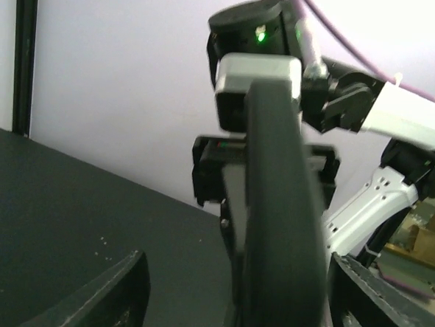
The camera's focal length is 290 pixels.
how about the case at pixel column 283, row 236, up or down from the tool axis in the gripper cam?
Up.

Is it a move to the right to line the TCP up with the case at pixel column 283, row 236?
yes

